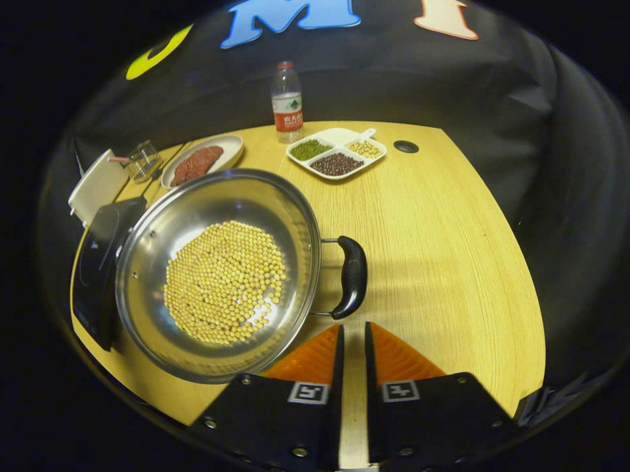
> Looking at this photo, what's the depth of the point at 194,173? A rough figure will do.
37 centimeters
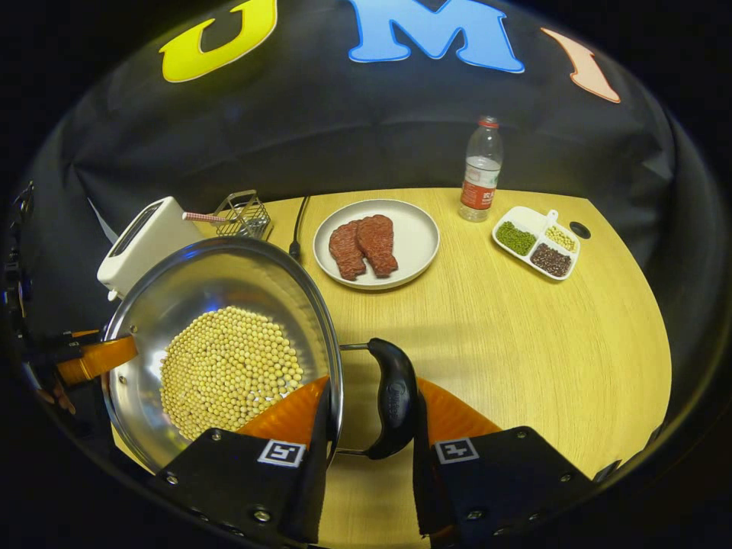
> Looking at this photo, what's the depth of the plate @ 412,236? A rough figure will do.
41 centimeters
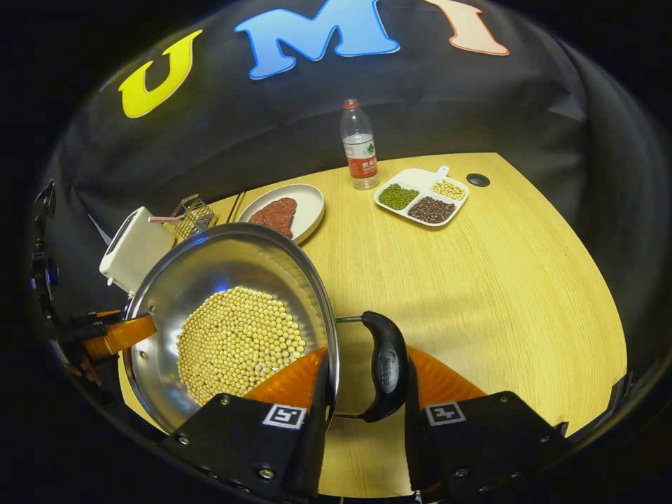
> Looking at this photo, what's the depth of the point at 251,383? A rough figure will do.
17 centimeters
